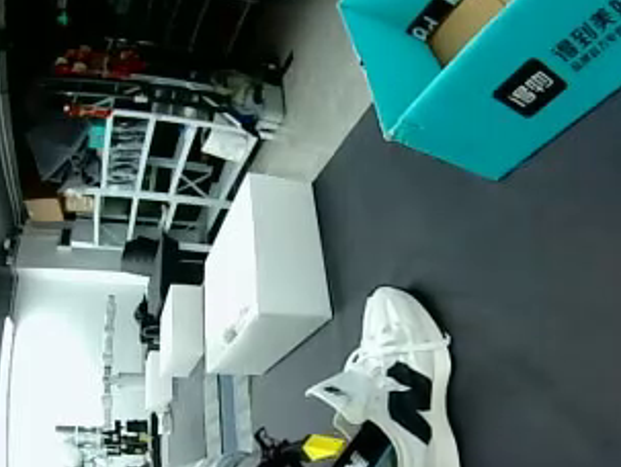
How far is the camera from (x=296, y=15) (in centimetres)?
376.5

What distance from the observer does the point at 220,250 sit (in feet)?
3.368

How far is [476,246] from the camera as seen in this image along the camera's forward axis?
1.564 ft

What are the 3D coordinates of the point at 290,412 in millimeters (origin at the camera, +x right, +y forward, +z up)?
(-43, 849, -375)

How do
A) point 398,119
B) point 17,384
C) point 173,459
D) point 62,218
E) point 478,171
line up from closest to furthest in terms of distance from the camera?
point 398,119, point 478,171, point 173,459, point 17,384, point 62,218

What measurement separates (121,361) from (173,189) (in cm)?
201.2

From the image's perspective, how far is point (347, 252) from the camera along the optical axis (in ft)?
2.433

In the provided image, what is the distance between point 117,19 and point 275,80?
2875mm

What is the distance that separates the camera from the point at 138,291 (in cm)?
502.0

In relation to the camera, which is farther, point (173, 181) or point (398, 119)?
point (173, 181)

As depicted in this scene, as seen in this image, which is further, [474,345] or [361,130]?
[361,130]

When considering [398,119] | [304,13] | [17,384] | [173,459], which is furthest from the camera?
[17,384]

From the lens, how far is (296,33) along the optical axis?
3.665 meters

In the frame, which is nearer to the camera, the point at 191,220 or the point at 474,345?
the point at 474,345

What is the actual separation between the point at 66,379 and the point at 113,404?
833 millimetres

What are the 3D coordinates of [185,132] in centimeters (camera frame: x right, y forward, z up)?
(-112.6, 382.5, 98.4)

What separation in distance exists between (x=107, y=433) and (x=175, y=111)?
8.793 feet

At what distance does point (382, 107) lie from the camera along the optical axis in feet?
1.370

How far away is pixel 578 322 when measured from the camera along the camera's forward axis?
1.101 ft

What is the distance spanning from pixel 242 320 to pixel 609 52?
74.6 centimetres

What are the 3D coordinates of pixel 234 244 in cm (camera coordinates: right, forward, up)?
(-16.2, 91.9, -2.2)

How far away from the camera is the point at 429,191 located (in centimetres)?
57.2

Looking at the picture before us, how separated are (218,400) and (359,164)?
1.071 m
